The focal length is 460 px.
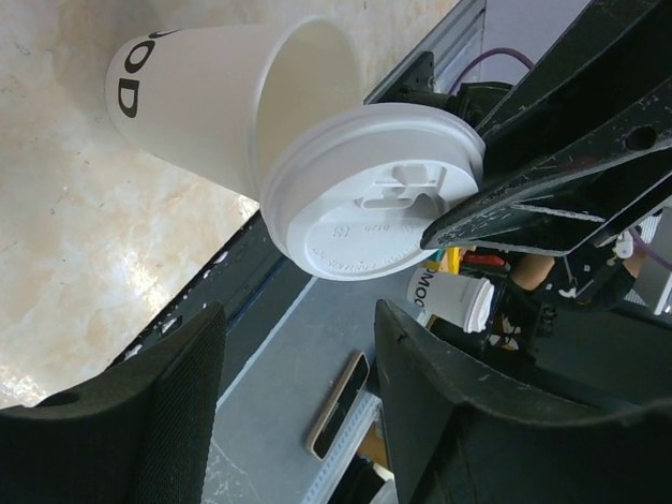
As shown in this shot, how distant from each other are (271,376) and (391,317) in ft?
1.20

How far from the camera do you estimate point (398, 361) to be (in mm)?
114

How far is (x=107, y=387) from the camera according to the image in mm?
76

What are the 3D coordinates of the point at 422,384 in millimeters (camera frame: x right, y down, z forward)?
(17, 26, 92)

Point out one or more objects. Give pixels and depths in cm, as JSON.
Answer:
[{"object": "lid", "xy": [374, 192], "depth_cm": 16.5}]

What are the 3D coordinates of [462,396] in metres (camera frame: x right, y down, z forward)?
(0.020, 0.023, 0.075)

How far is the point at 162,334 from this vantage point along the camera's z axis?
31.7 centimetres

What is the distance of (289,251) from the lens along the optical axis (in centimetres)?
17.4

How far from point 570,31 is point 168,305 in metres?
0.28

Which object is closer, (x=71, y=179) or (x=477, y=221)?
(x=477, y=221)

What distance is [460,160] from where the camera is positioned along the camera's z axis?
16.7 cm

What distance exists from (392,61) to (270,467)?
1.550ft

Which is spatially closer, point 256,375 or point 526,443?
point 526,443

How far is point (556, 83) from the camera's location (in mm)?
182

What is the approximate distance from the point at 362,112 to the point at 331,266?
0.206ft

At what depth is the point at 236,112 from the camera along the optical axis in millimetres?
173

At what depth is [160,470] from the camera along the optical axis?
77mm

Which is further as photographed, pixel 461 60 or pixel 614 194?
pixel 461 60
